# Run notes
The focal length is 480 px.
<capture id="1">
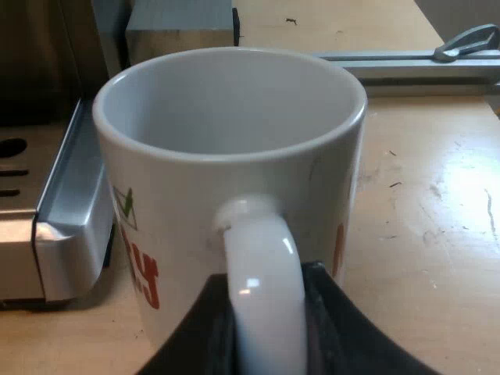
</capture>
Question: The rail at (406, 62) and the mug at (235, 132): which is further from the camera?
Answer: The rail.

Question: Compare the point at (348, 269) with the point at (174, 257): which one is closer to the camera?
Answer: The point at (174, 257).

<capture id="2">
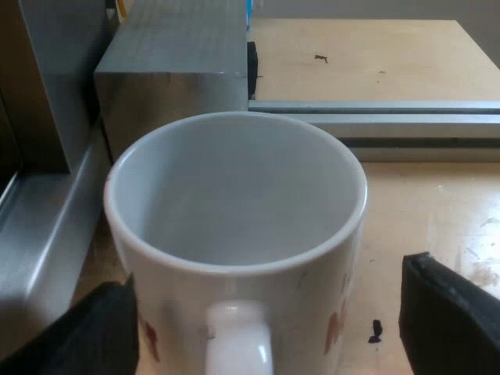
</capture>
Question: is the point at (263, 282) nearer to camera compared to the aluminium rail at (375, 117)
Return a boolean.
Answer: True

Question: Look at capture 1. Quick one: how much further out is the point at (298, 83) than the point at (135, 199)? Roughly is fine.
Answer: About 0.03 metres.

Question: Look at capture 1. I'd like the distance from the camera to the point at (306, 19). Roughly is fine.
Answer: About 0.55 metres.

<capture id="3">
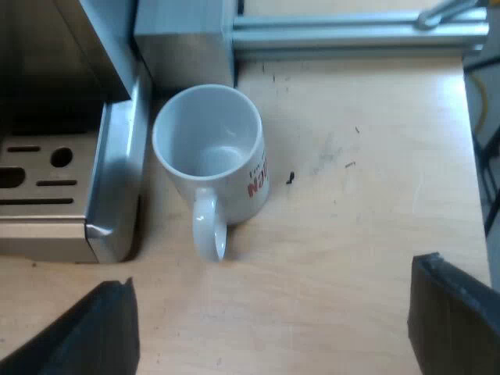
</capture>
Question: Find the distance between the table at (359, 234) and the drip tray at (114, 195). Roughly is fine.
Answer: About 0.21 metres.

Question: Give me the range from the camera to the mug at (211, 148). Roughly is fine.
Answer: About 0.43 metres.

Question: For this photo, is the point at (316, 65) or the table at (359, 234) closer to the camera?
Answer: The table at (359, 234).

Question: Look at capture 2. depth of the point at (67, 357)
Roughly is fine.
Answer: About 0.08 metres.

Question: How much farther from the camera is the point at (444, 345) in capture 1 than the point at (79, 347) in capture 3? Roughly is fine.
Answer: 0.16 metres.

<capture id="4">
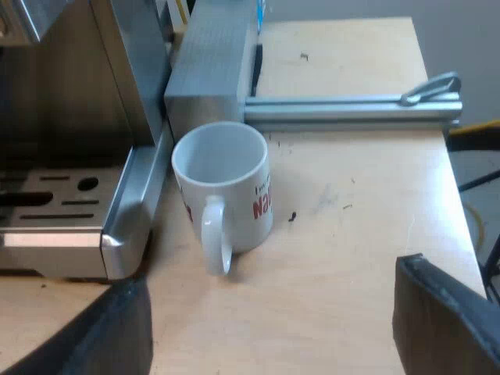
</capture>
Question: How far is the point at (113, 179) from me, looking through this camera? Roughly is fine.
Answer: About 0.44 metres.

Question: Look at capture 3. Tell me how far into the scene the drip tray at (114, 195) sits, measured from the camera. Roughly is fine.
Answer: About 0.38 metres.

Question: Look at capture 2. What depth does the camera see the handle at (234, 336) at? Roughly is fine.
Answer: About 0.12 metres.

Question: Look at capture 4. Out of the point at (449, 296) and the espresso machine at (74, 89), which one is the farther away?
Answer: The espresso machine at (74, 89).

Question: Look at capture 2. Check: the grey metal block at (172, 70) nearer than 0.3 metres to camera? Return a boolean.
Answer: True

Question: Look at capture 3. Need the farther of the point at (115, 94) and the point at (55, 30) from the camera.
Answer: The point at (115, 94).

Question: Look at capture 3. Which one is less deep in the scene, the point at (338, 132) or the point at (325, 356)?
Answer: The point at (325, 356).

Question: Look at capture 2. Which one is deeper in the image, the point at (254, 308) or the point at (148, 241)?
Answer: The point at (148, 241).

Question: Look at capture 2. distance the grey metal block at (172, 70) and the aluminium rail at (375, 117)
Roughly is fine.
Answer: About 0.13 metres.

